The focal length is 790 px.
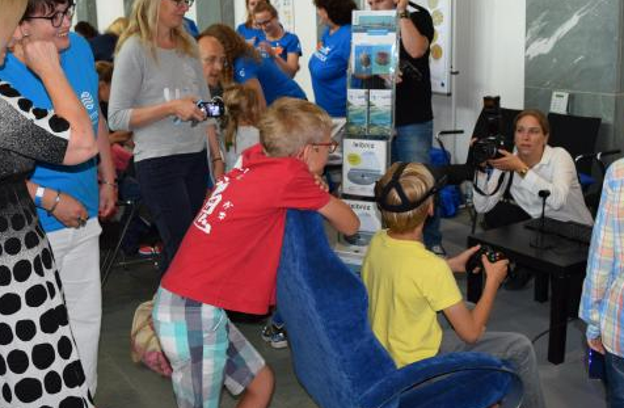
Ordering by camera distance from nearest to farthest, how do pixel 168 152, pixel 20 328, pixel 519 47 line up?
pixel 20 328
pixel 168 152
pixel 519 47

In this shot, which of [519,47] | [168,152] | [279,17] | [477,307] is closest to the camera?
[477,307]

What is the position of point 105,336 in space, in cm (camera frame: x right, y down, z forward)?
(-98, 63, 376)

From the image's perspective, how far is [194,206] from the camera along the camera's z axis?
3314 mm

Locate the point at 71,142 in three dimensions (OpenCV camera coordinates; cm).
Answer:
(-53, -14, 175)

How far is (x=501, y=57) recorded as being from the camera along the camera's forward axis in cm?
595

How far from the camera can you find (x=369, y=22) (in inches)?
170

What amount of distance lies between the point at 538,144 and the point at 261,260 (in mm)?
2226

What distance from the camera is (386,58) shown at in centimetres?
432

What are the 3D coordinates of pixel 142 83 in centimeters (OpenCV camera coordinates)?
(-67, -47, 308)

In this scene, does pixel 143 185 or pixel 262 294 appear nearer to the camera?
pixel 262 294

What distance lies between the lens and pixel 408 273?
6.93ft

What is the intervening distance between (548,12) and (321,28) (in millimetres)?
2888

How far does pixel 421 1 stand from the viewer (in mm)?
5959

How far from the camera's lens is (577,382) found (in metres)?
3.12

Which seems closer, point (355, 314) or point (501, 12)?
point (355, 314)

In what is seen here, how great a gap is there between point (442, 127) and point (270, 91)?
9.38ft

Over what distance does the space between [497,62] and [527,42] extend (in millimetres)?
430

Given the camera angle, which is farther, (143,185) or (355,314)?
(143,185)

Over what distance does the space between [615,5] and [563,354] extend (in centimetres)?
257

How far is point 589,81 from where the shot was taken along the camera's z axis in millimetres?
5147

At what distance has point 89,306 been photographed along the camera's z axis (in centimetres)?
241

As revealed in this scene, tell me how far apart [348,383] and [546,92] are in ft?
13.6
